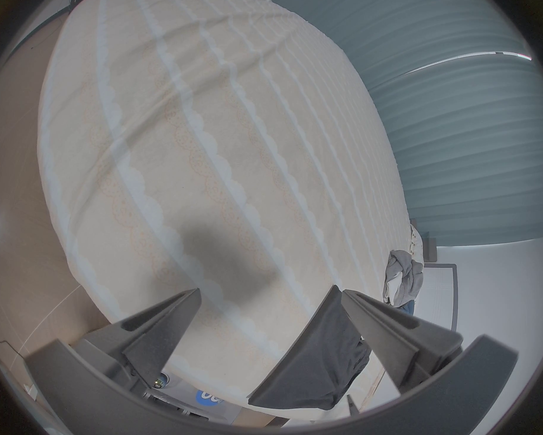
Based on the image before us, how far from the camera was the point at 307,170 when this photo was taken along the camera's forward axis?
0.22 m

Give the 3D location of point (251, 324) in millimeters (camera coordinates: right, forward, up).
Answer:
(-22, 146, -117)

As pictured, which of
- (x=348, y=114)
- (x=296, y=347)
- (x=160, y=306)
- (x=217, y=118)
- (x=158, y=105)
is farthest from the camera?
(x=348, y=114)

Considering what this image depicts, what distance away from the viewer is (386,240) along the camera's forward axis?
0.47 m

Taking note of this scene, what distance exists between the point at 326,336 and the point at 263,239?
20.2 cm

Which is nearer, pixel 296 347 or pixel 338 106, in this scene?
pixel 296 347

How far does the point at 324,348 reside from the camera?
0.20 metres

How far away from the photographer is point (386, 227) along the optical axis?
1.603 feet

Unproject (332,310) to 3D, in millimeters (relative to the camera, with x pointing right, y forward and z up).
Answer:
(100, 219, -152)

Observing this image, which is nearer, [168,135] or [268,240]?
[168,135]

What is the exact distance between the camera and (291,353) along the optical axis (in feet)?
0.55

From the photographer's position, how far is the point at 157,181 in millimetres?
107

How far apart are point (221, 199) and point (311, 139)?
18.7cm

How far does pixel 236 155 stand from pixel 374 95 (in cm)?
160.1

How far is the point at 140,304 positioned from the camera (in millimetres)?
89

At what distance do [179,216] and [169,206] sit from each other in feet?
0.04

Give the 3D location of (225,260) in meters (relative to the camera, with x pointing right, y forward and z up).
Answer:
(-0.043, 0.139, -0.041)

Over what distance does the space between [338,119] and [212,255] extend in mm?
399

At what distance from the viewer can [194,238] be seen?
0.404 feet

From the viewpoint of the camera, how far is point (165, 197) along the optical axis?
0.11m

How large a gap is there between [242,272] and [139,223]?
0.10 meters

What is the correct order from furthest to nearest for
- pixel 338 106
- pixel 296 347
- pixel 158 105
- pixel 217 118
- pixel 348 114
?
pixel 348 114
pixel 338 106
pixel 296 347
pixel 217 118
pixel 158 105
